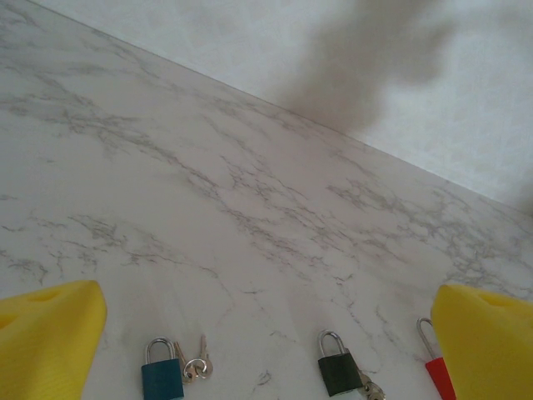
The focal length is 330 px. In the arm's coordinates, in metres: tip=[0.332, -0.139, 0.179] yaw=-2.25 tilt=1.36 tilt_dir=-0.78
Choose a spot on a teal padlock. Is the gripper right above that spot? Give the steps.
Teal padlock: pixel (162, 373)
Going straight down, the gripper lands: below the image
Gap right in the image ≈ -0.003 m
Gap up in the image ≈ 0.026 m
Image right, in the arm's axes = (cos(yaw), sin(yaw)) = (cos(-2.25), sin(-2.25)) = (-0.628, -0.778)
Image up, in the arm's axes = (-sin(yaw), cos(yaw)) = (0.778, -0.628)
Move = gap right × image right + gap up × image up = -0.003 × (-0.628, -0.778) + 0.026 × (0.778, -0.628) = (0.022, -0.014) m
Target = tip + move = (0.332, -0.139) + (0.022, -0.014) = (0.354, -0.153) m
Distance to move = √(0.022² + (-0.014)²) = 0.026 m
Lined up (within 0.02 m)? 0.026 ≥ 0.02, so no
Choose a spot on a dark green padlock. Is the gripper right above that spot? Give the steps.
Dark green padlock: pixel (341, 368)
Going straight down, the gripper lands: below the image
Gap right in the image ≈ 0.138 m
Gap up in the image ≈ 0.051 m
Image right, in the arm's axes = (cos(yaw), sin(yaw)) = (cos(-2.25), sin(-2.25)) = (-0.628, -0.778)
Image up, in the arm's axes = (-sin(yaw), cos(yaw)) = (0.778, -0.628)
Move = gap right × image right + gap up × image up = 0.138 × (-0.628, -0.778) + 0.051 × (0.778, -0.628) = (-0.047, -0.139) m
Target = tip + move = (0.332, -0.139) + (-0.047, -0.139) = (0.285, -0.278) m
Distance to move = √((-0.047)² + (-0.139)²) = 0.147 m
Lined up (within 0.02 m)? 0.147 ≥ 0.02, so no
